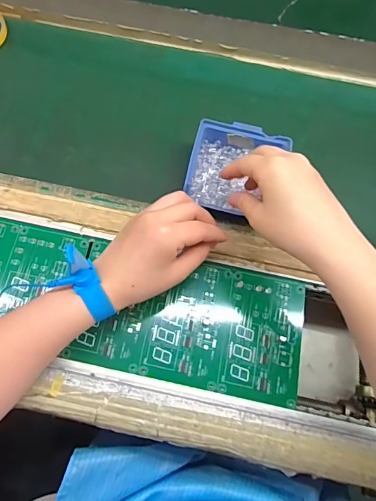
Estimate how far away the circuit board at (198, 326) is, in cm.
41.5
